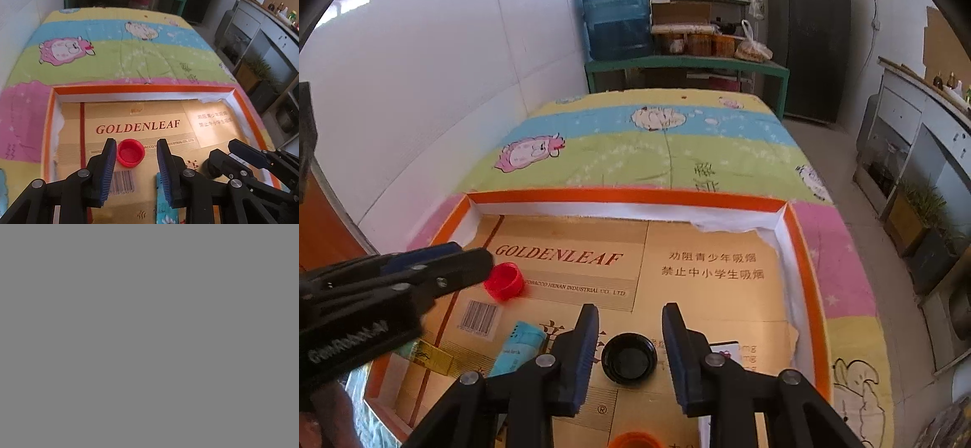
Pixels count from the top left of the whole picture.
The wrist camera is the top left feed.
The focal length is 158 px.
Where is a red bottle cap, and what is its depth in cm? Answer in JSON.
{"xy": [131, 152], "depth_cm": 17.1}
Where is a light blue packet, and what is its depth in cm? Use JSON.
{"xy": [166, 215], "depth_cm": 12.7}
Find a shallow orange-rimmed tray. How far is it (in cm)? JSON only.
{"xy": [140, 89], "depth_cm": 21.2}
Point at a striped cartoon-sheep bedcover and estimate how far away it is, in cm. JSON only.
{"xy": [115, 54], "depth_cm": 29.6}
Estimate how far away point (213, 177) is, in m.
0.17
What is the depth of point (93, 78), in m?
0.25
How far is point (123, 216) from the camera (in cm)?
12.9
